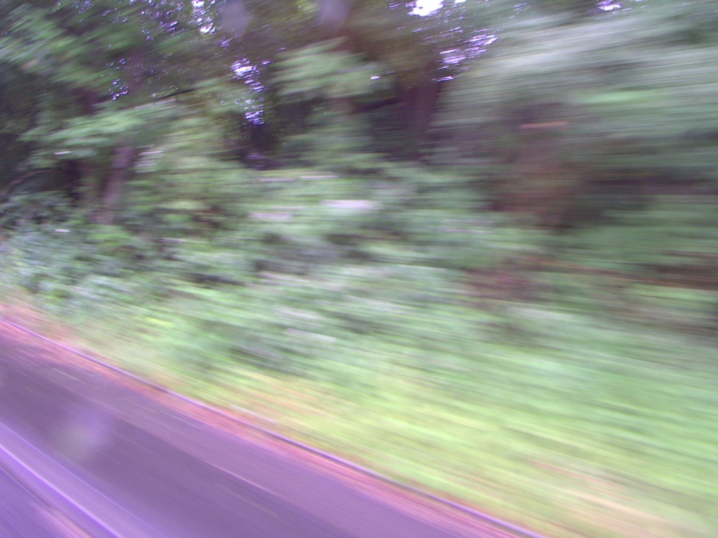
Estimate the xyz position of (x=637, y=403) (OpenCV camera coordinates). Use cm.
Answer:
(238, 111, 382)

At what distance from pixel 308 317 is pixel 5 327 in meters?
4.88

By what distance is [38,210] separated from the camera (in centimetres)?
928

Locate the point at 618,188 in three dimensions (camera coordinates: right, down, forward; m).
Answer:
(2.79, -0.84, 4.87)

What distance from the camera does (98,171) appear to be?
7.95 meters

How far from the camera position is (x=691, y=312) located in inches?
161

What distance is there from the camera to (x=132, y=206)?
6.90 m

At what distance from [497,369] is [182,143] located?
4.68 metres

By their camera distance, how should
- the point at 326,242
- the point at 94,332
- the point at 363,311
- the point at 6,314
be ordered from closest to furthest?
the point at 363,311, the point at 326,242, the point at 94,332, the point at 6,314

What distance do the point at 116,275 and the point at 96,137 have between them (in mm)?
2041

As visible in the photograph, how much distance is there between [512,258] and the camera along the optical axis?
473 cm

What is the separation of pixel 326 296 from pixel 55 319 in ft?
13.1

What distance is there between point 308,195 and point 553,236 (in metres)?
3.04

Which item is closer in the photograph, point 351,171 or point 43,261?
point 351,171

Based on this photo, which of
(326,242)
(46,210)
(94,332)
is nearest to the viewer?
(326,242)

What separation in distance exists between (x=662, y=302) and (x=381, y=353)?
2.61 m

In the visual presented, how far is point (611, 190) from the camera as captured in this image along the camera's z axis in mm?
4864

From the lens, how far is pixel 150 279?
642 centimetres

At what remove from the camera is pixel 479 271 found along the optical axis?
16.4 ft

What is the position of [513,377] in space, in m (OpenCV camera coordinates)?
(1.49, 1.01, 4.31)

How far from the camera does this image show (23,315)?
5894 millimetres

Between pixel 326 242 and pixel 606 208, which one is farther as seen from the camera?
pixel 606 208

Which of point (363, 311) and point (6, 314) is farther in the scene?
point (6, 314)
